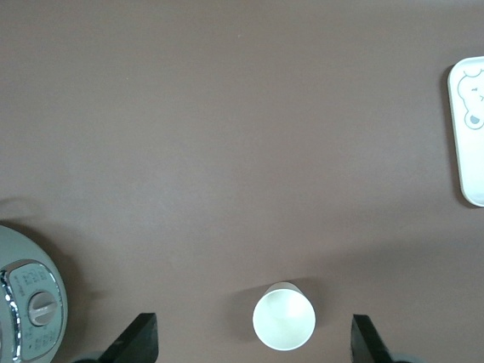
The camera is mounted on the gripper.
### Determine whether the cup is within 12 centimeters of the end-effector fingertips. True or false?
false

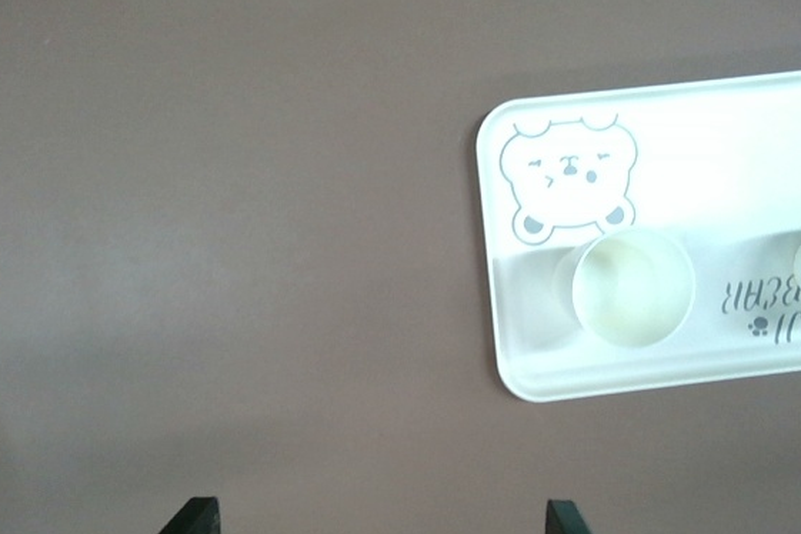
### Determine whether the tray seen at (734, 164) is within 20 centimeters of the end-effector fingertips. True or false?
false

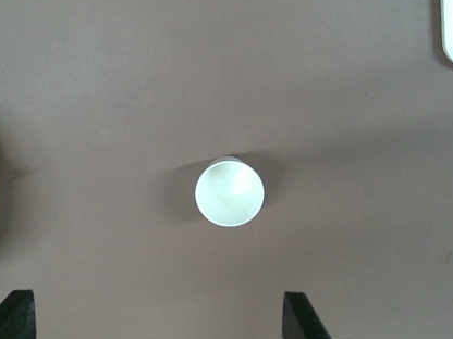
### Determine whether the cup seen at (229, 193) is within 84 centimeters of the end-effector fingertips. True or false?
true

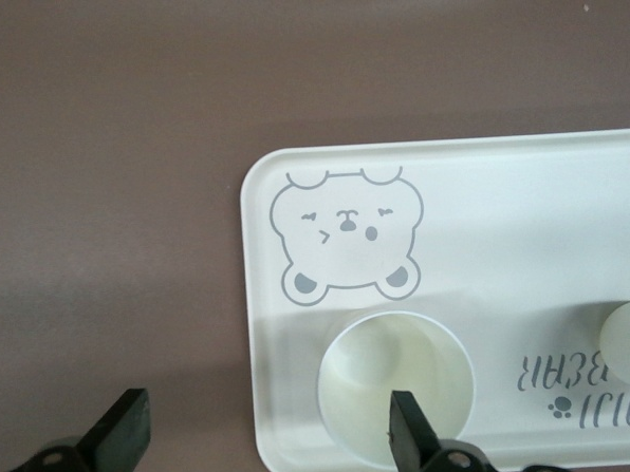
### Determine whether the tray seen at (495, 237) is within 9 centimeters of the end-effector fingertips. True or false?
false

